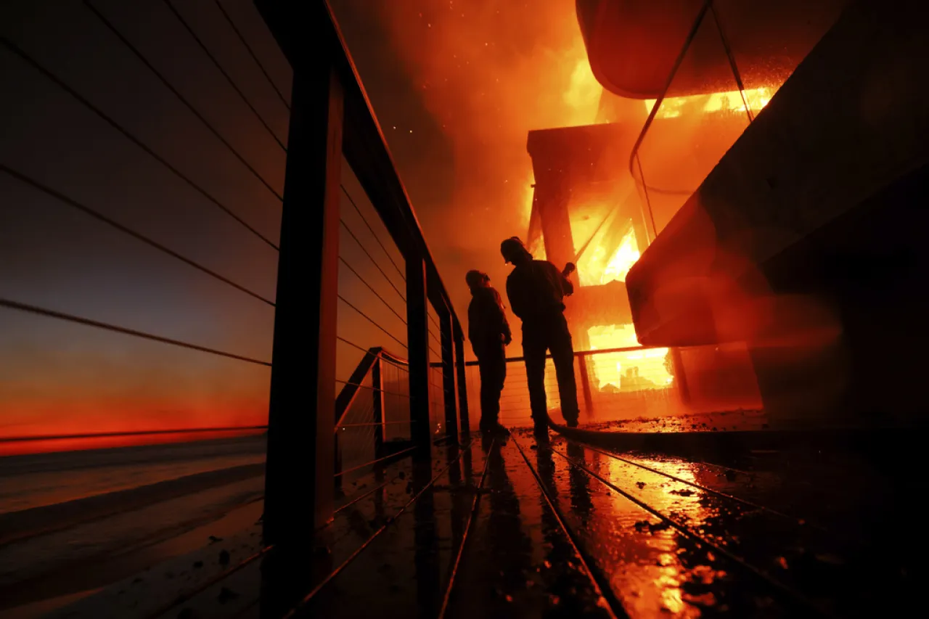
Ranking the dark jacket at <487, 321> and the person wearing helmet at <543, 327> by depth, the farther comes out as the dark jacket.
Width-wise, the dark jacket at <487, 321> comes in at 0.44 m.
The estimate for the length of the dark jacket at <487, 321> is 0.71 m.
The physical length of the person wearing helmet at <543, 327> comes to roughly 1.78 m.
